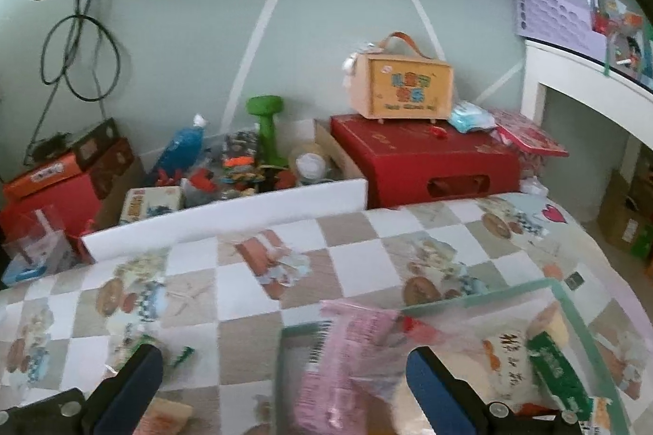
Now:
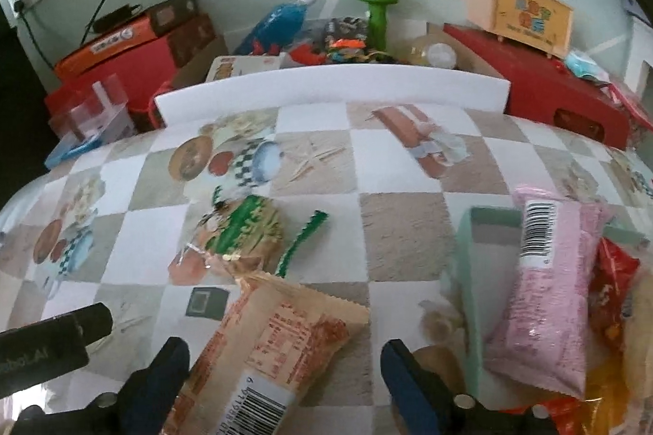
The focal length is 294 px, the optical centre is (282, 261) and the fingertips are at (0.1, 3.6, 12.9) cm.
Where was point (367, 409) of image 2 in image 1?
out of view
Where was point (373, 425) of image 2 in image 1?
out of view
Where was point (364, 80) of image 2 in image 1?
[234, 214]
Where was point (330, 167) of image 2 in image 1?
[199, 302]
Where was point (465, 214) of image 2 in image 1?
[277, 334]
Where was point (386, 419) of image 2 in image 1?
out of view
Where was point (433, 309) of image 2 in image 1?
[263, 400]
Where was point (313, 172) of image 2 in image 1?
[187, 307]
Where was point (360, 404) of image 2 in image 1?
out of view
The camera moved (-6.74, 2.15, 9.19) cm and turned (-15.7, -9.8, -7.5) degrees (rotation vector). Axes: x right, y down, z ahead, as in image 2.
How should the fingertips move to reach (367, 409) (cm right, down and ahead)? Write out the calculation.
Match in image 1: out of view, so can't triangulate
Depth ≈ 12.0 cm
Right of the camera ≈ 4.0 cm
Down from the camera ≈ 6.9 cm
From the fingertips = (right, down, depth) - fingertips = (4.0, 6.9, 12.0) - (0.1, 3.6, 12.9) = (3.9, 3.3, -0.9) cm
If I closed now, would that point be between the fingertips? no
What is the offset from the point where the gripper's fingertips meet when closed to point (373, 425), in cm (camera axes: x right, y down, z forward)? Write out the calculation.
Match in image 1: out of view, so can't triangulate
Depth ≈ 11.5 cm
Right of the camera ≈ 4.2 cm
Down from the camera ≈ 7.5 cm
From the fingertips = (right, down, depth) - fingertips = (4.2, 7.5, 11.5) - (0.1, 3.6, 12.9) = (4.1, 3.9, -1.4) cm
If I closed now, would that point be between the fingertips? no
